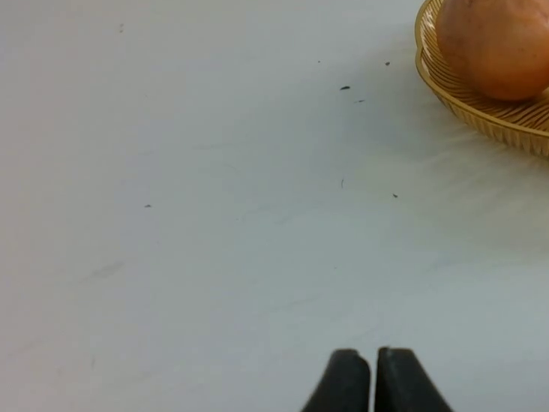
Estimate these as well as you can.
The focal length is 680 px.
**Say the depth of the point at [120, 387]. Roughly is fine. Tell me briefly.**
About 29 centimetres.

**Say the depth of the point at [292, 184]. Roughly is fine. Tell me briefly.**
About 38 centimetres.

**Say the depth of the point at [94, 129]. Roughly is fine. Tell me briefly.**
About 46 centimetres.

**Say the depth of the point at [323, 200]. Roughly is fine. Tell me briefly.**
About 36 centimetres.

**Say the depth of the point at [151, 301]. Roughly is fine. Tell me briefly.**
About 33 centimetres.

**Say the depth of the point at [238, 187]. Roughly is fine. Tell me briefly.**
About 38 centimetres.

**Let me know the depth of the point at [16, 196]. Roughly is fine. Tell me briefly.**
Roughly 41 centimetres.

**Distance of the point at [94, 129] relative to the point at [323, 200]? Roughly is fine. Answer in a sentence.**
It comes to 18 centimetres.

